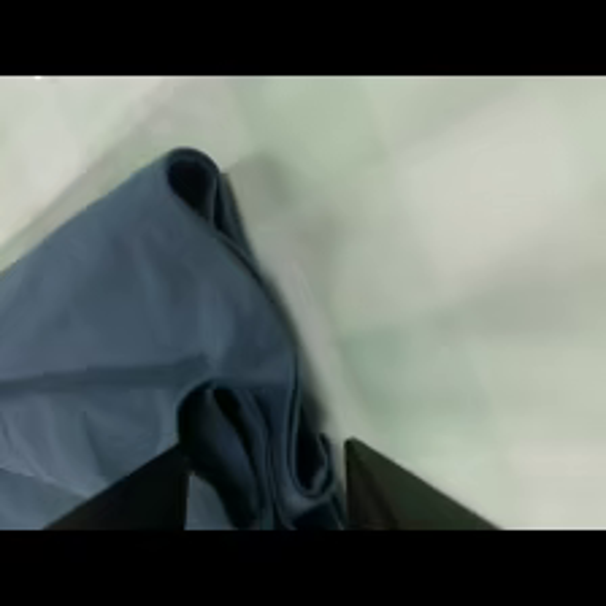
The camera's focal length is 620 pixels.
whether point (566, 334) is farther from the viewer than point (252, 293)
Nope
Estimate how far from the lens point (412, 201) is. (Unit: cm) Just the number.
16.0
is the camera less than 8.7 centimetres away from point (463, 409)
Nope
What's the distance to point (520, 374) from the camera position (cm)? Just the number.
15.8
Point (588, 196) is how far from the camera (cm)? Just the number.
13.4
How far apart are point (412, 201) and point (252, 293) in real space, point to point (cm)? Just the number.
5.9
